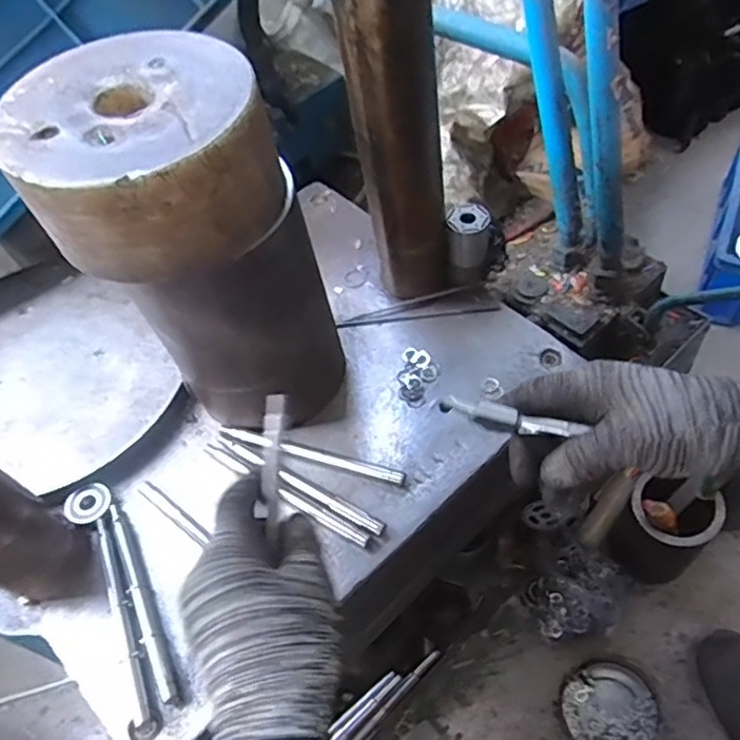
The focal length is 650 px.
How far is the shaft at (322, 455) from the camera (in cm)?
52.7
